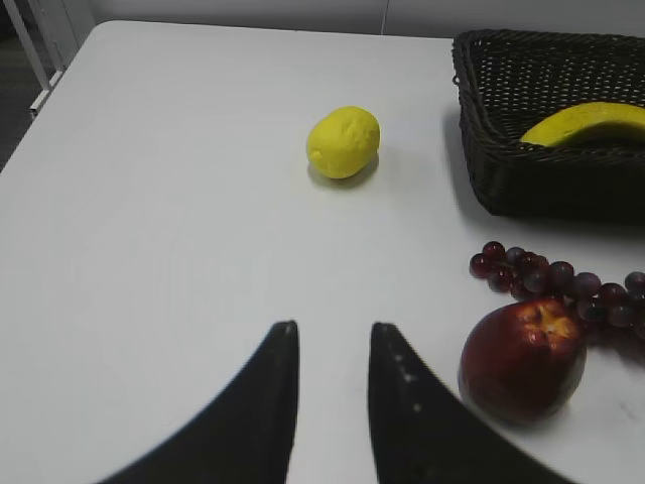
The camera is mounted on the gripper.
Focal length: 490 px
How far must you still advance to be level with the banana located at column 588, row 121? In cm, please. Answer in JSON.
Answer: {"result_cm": 35.6}
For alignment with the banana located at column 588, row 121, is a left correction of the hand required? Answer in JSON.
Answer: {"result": false}
